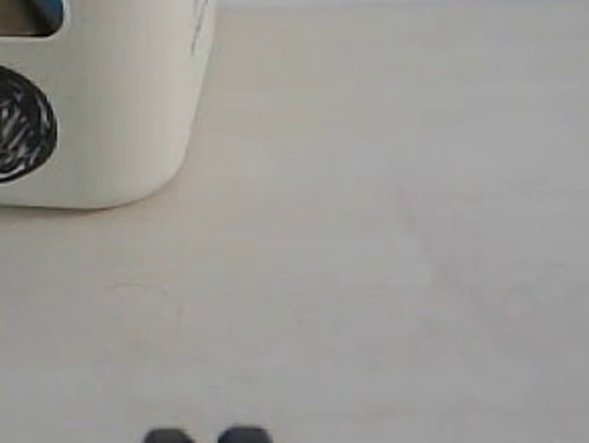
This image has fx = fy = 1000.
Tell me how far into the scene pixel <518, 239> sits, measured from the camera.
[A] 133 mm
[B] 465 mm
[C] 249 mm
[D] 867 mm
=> [B]
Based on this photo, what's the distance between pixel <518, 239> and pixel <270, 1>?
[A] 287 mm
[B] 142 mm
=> [A]
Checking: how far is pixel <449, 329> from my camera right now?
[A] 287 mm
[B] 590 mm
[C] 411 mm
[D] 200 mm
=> [C]
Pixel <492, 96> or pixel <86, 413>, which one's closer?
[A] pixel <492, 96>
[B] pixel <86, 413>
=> [B]
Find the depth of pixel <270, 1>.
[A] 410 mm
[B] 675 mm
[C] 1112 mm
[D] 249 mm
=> [B]
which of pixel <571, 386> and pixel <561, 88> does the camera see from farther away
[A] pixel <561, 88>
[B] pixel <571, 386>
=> [A]
